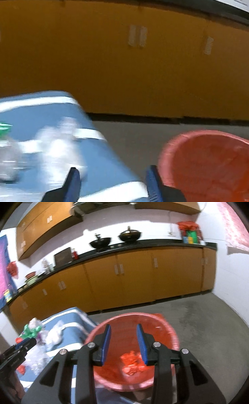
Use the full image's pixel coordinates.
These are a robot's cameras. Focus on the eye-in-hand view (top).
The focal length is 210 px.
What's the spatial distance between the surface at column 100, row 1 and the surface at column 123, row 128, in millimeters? Close to 740 mm.
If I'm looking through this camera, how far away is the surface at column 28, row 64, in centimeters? I'd say 103 cm.
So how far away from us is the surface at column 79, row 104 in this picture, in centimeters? Its depth is about 118 cm.
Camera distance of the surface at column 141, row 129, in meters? Approximately 1.27 m.
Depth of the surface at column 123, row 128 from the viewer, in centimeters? It's roughly 125 cm from the lens.
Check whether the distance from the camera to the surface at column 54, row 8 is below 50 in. Yes
